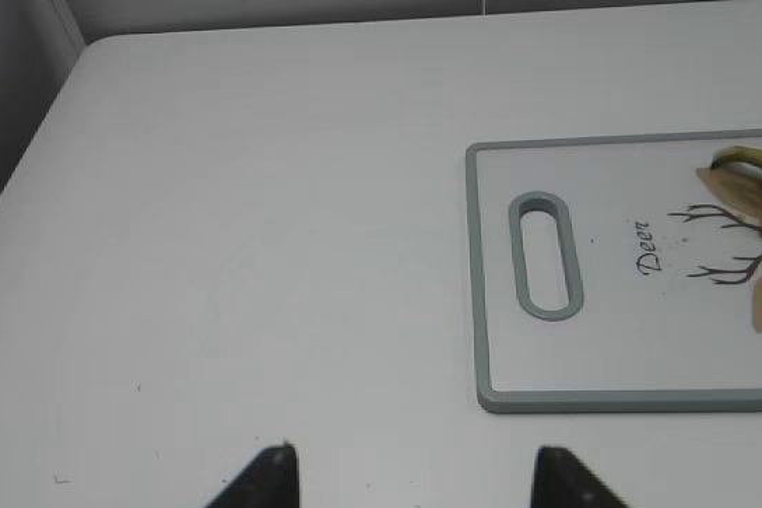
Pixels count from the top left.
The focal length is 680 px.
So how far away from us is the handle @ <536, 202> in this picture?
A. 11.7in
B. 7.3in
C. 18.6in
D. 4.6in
C.
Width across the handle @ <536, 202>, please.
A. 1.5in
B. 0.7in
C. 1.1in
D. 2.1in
A.
